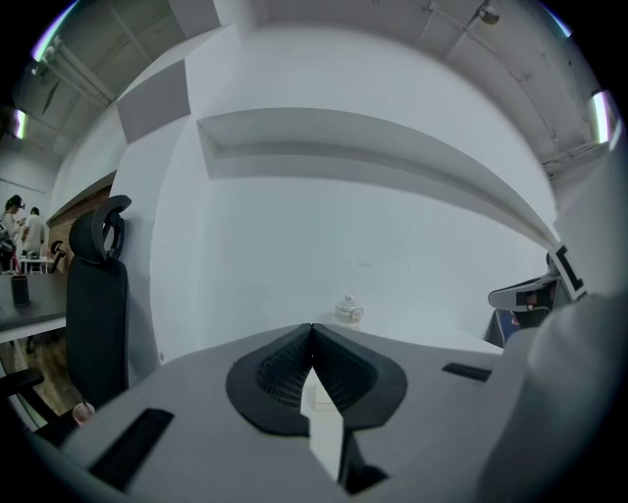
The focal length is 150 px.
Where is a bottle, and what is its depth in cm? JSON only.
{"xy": [349, 313], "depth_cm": 34.8}
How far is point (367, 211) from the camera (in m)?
0.460
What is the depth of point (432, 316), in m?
0.458
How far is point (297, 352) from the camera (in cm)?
8.6
